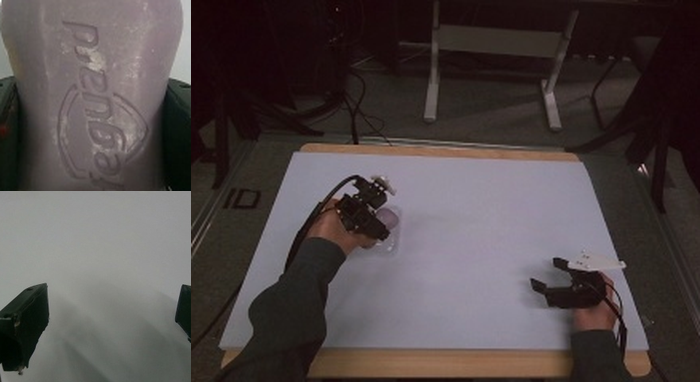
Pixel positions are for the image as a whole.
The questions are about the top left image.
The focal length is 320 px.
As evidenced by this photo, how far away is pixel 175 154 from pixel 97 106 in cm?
2.4

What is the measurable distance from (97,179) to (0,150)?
24 mm

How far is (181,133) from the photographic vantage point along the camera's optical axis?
83 mm

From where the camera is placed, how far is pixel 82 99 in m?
0.078

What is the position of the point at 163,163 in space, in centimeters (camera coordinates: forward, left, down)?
(8.8, -1.8, 1.8)

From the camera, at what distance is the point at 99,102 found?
0.079 metres

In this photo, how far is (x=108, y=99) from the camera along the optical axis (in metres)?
0.079

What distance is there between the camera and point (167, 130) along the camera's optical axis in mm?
89

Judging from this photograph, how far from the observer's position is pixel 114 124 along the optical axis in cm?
7.9

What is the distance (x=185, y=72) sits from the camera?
0.201 m

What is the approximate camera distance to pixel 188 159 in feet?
0.258

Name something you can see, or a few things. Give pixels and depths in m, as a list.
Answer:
- purple soap bar (93, 108): 0.079 m

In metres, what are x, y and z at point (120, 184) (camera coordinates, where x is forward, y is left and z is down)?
(0.079, -0.006, 0.021)
